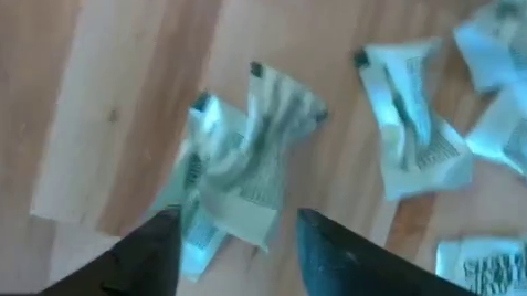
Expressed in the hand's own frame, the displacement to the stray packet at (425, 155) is 7.0 cm right, 1.3 cm up and 3.0 cm forward.
